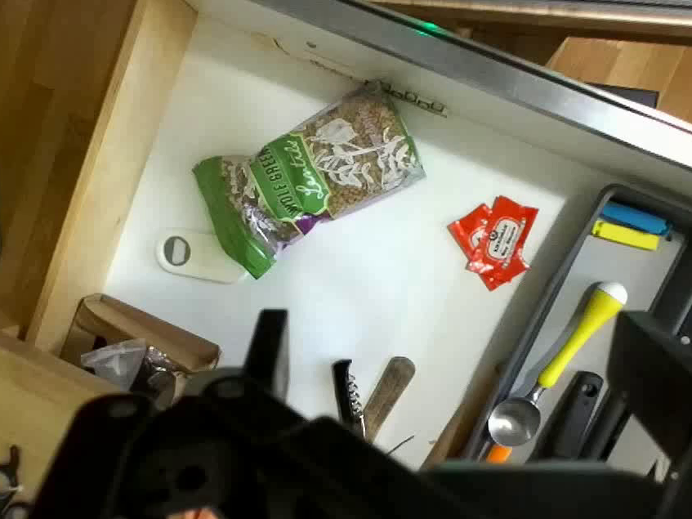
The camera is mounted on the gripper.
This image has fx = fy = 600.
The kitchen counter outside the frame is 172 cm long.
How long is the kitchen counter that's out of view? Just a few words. 172 cm
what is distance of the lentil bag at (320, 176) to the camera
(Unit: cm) 55.3
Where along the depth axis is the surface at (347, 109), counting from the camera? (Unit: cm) 55.3
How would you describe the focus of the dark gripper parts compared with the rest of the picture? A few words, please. Gripper blurry, the rest fairly clear
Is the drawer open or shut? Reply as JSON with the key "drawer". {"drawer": "open"}
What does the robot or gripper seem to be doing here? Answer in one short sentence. It seems to be reaching into a kitchen drawer, perhaps to pick up or put away an item.
